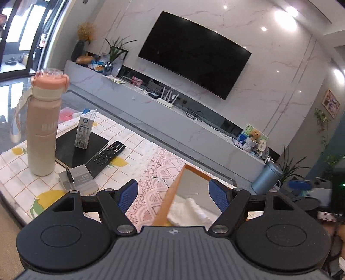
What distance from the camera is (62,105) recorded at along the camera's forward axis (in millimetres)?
1284

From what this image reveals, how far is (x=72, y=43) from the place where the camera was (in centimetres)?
164.5

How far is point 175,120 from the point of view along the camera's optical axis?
171.9 cm

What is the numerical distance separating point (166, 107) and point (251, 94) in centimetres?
101.4

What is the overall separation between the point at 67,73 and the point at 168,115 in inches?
62.91

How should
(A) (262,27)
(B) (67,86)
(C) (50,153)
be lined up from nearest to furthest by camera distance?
(B) (67,86) → (C) (50,153) → (A) (262,27)

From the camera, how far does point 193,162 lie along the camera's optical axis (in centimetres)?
156.1

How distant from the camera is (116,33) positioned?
165.9cm

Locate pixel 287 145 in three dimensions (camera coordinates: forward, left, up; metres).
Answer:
(1.774, -1.549, -0.014)

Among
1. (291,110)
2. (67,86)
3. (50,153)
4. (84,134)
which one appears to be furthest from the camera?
(291,110)

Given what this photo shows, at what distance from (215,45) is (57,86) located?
170.8 centimetres

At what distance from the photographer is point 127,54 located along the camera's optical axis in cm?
176.0

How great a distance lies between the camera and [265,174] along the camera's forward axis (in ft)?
5.205

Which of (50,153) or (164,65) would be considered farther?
(164,65)

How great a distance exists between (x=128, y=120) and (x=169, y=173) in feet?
4.114

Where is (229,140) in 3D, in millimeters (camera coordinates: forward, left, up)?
(1773, -660, 40)

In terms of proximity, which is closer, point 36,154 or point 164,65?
point 36,154

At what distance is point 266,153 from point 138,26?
2298 millimetres

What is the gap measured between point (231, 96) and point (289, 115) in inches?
32.66

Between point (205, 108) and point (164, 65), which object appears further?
point (205, 108)

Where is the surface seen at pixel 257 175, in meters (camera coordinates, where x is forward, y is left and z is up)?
(1.757, -1.038, -0.379)

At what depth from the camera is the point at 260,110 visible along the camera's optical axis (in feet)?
5.600

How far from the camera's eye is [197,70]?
1.609 m
